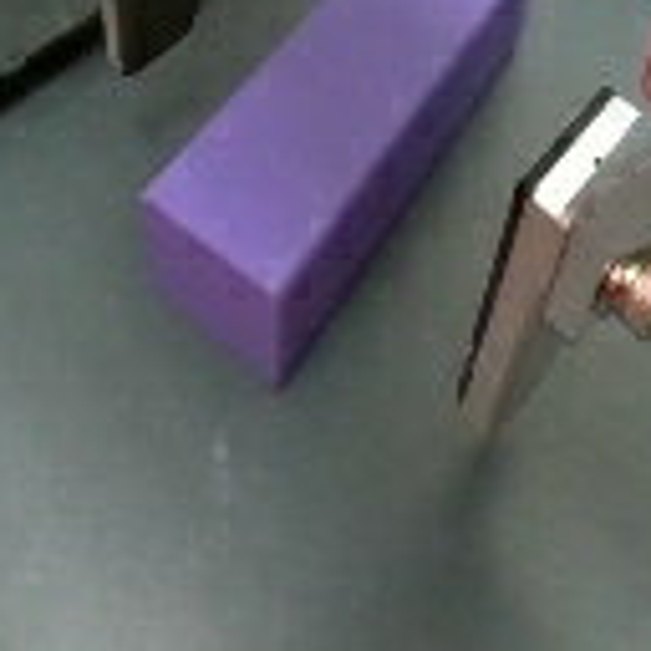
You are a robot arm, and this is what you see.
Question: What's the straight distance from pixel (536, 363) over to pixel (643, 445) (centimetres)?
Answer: 2.5 cm

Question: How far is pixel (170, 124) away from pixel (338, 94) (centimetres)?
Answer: 4.5 cm

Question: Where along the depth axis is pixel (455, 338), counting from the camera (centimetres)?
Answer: 15.6 cm

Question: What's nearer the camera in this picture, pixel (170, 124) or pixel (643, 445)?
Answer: Pixel (643, 445)

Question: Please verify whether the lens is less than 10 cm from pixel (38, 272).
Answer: No

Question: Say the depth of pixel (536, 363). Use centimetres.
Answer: 16.5 cm

